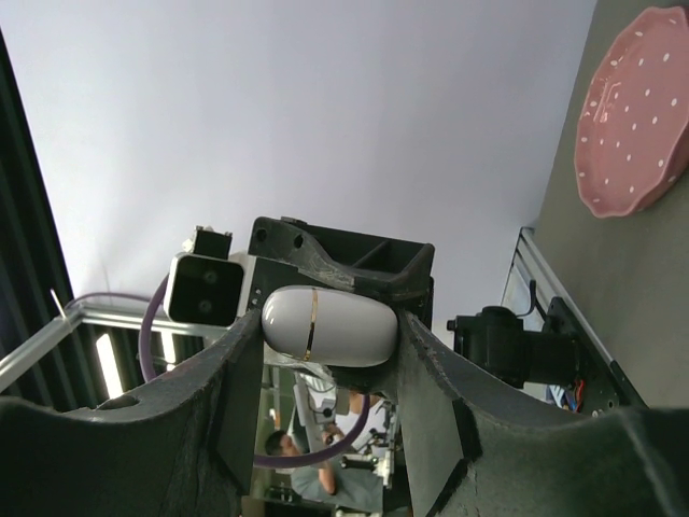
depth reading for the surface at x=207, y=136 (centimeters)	73
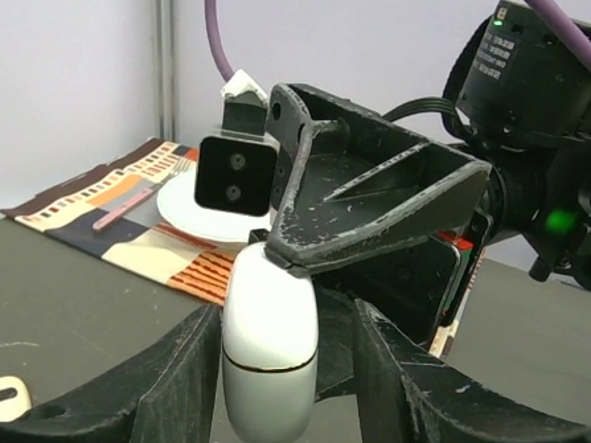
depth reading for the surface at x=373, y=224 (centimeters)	14
